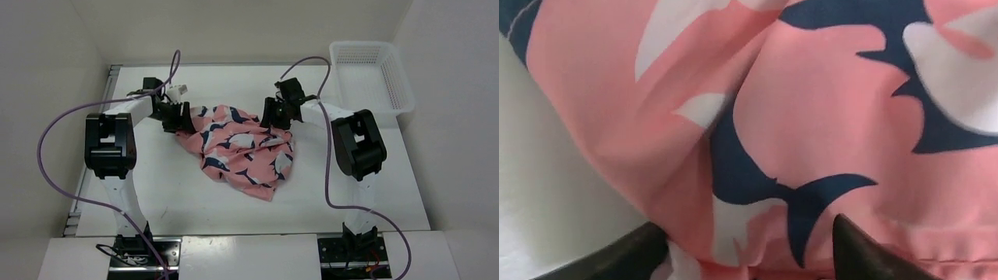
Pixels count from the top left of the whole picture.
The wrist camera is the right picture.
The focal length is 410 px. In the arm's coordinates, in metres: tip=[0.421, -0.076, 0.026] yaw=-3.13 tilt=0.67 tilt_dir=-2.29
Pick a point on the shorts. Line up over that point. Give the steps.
Shorts: pixel (777, 130)
Spot straight below the gripper: (749, 221)
Offset right in the image ≈ -0.002 m
Offset up in the image ≈ 0.041 m
Image right, in the arm's axes = (cos(yaw), sin(yaw)) = (cos(-3.13), sin(-3.13)) = (-1.000, -0.012)
Image up, in the arm's axes = (-sin(yaw), cos(yaw)) = (0.012, -1.000)
Move = offset right * image right + offset up * image up = -0.002 * (-1.000, -0.012) + 0.041 * (0.012, -1.000) = (0.002, -0.041) m
Goal = tip + move = (0.421, -0.076) + (0.002, -0.041) = (0.423, -0.117) m
Length of the move = sqrt(0.002^2 + (-0.041)^2) = 0.041 m
Lined up to begin with (within 0.02 m)? 0.041 >= 0.02, so no
